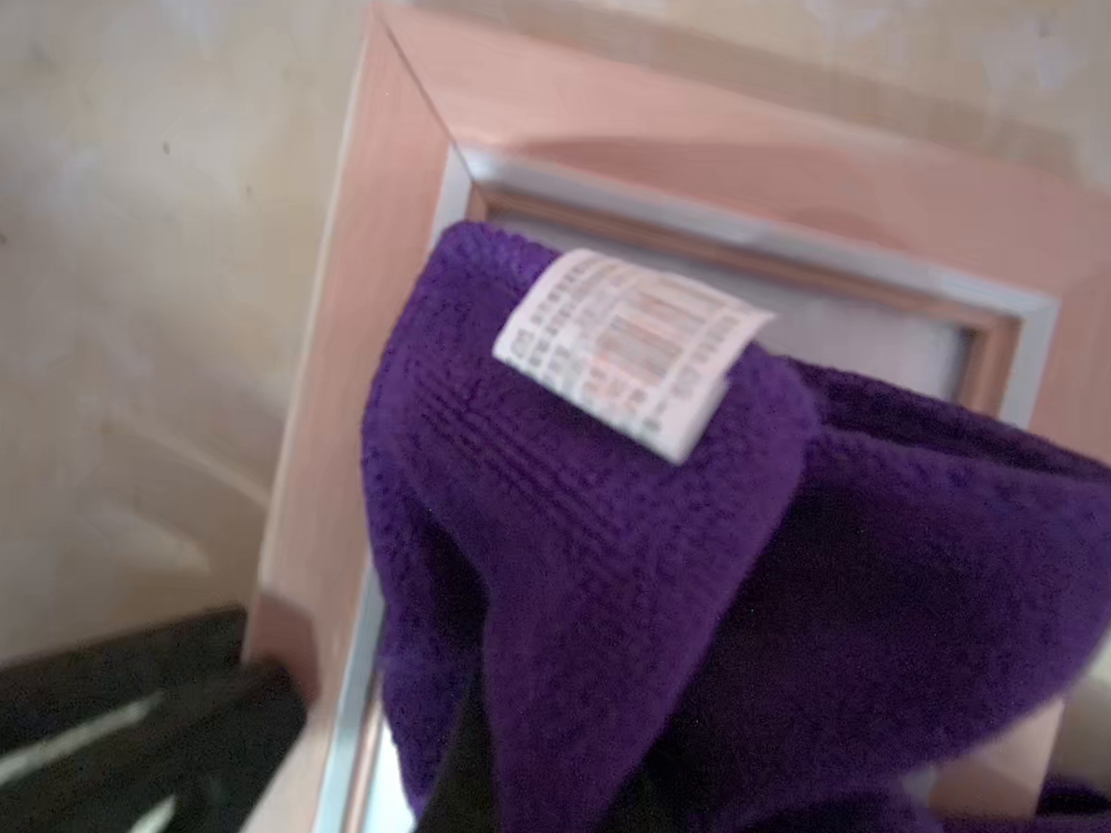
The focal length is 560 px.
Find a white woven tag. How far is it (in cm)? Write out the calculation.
Location: (630, 353)
Opposite edges: (538, 279), (725, 391)
Size in the image = √((725 − 538)² + (391 − 279)²) = 218 px
Physical size ≈ 2.6 cm
Distance from the camera = focal length × physical size ÷ size in the image = 560 × 2.6 ÷ 218 = 6.7 cm
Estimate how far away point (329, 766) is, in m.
0.109
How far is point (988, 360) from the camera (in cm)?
10.9
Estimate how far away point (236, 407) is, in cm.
11.4
